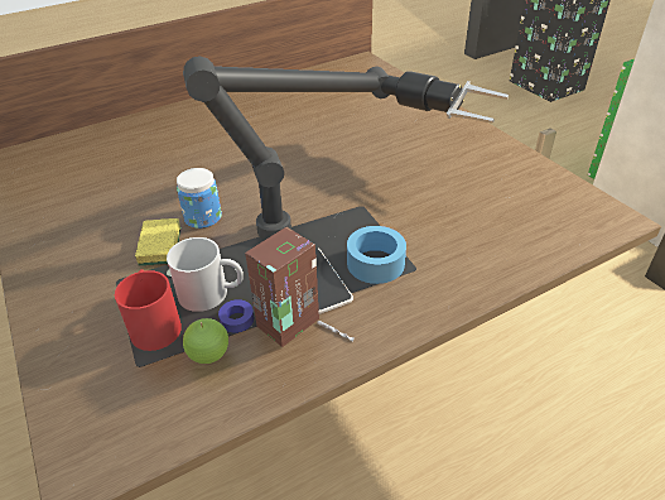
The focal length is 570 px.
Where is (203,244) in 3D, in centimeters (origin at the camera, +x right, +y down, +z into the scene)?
(-22.9, -1.0, 100.4)

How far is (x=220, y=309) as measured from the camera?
3.186 feet

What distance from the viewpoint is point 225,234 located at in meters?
1.156

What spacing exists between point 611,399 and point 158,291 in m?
1.372

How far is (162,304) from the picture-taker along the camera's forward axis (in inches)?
34.90

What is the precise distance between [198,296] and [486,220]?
1.957 feet

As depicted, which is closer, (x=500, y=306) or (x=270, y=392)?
(x=270, y=392)

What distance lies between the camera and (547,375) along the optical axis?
1.751 metres

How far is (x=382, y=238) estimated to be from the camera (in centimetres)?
108.3

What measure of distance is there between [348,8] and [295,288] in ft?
3.800

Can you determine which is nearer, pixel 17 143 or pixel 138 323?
pixel 138 323

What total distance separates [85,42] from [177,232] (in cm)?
63.0

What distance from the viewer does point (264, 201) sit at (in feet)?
3.564

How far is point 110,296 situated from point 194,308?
0.170m

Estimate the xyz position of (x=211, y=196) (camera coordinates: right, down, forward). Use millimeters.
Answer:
(-244, -107, 1132)

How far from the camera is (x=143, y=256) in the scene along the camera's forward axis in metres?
1.072

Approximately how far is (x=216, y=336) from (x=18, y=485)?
3.423 ft

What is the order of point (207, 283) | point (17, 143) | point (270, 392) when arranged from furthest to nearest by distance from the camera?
point (17, 143), point (207, 283), point (270, 392)

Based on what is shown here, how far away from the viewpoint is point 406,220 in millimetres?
1178

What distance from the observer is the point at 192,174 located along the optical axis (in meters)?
1.136

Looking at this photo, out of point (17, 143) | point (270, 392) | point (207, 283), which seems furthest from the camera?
point (17, 143)

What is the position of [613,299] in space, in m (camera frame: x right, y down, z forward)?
(0.961, 0.170, 1.981)
